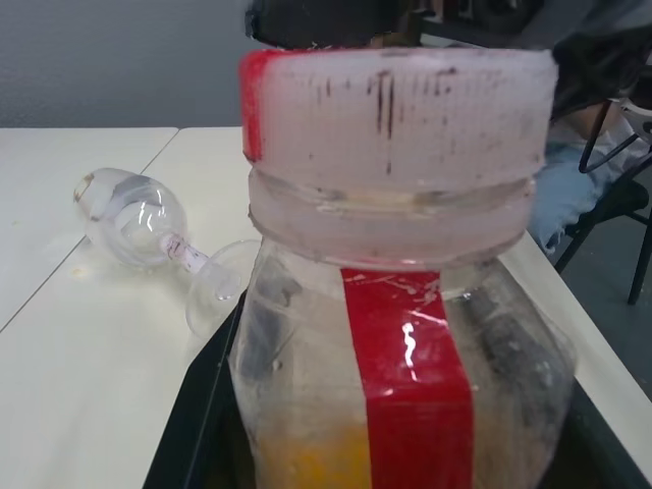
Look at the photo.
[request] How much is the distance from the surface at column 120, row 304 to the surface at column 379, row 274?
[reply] Around 11.1 inches.
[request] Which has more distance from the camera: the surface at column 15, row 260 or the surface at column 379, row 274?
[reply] The surface at column 15, row 260.
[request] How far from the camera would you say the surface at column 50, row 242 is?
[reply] Around 14.2 inches.
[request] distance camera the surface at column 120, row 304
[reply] Around 11.5 inches.
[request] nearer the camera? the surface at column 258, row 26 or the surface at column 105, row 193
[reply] The surface at column 258, row 26.
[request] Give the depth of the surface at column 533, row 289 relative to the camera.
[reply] Around 12.2 inches.
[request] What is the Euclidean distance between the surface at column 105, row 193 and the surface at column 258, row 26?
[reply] Around 10.2 inches.
